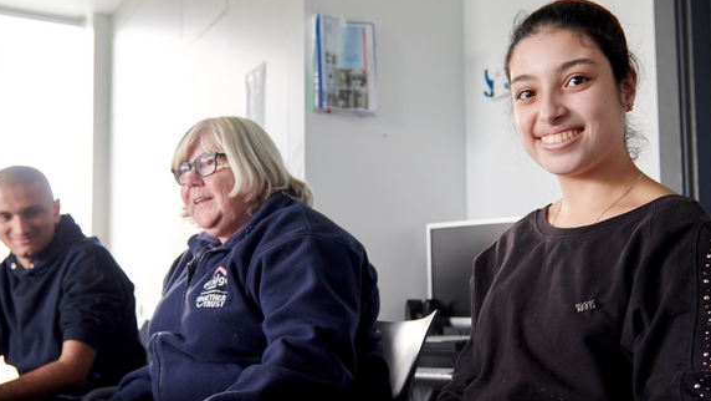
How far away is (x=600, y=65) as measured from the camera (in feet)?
3.18

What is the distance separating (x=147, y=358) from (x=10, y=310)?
520mm

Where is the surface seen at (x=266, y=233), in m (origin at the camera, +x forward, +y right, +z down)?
(1.44, -0.19, 0.07)

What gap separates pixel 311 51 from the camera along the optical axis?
112 inches

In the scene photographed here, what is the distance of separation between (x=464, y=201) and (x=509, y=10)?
882 mm

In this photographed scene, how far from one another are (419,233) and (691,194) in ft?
3.91

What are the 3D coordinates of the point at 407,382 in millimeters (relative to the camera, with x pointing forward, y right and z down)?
(1381, 107, 376)

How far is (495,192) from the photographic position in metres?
2.99

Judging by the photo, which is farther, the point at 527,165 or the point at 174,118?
the point at 174,118

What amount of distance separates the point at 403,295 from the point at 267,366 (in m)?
1.80

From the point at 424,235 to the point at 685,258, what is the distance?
7.38 feet

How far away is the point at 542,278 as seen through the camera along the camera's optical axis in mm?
994

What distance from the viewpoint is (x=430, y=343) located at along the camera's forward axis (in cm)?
248

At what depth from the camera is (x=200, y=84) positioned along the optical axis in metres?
4.05

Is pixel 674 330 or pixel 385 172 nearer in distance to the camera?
pixel 674 330

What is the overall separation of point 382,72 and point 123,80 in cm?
322

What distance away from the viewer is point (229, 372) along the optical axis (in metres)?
1.39

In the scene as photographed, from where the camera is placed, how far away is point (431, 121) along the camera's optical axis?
308cm

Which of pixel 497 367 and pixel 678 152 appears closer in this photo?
pixel 497 367

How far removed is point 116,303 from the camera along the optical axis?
82.2 inches

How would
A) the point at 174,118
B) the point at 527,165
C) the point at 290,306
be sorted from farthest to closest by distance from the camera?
the point at 174,118, the point at 527,165, the point at 290,306

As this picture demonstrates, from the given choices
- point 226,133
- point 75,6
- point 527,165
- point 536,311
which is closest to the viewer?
point 536,311

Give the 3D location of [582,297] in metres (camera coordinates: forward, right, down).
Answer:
(0.91, 0.31, 0.13)
